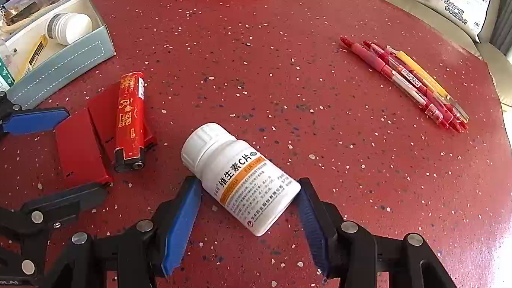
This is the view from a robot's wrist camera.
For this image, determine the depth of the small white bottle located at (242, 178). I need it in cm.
Close to 9.8 cm.
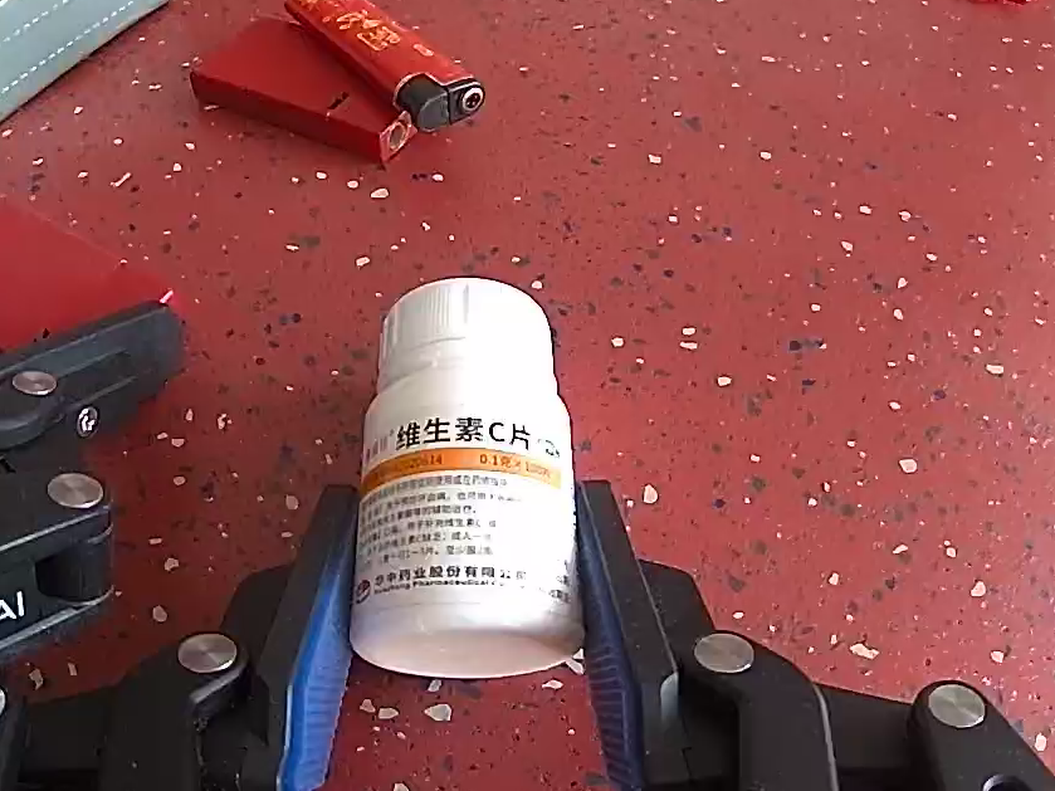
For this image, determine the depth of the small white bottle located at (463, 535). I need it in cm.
Close to 9.4 cm.
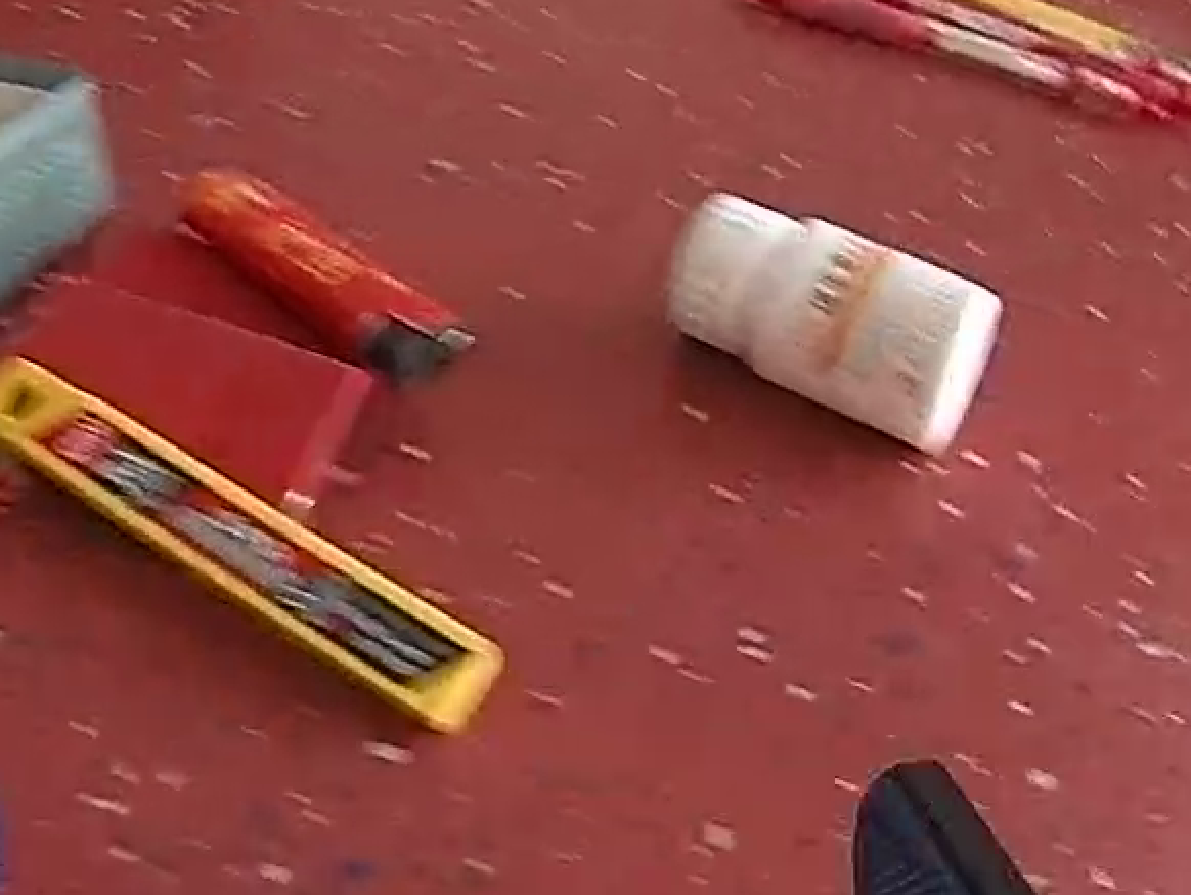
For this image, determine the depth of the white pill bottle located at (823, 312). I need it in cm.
Close to 22.0 cm.
